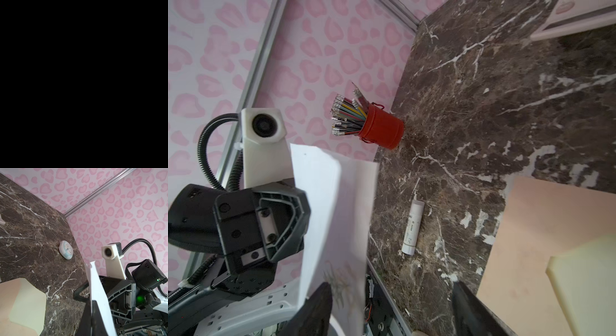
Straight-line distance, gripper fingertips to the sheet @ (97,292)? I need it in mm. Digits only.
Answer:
17
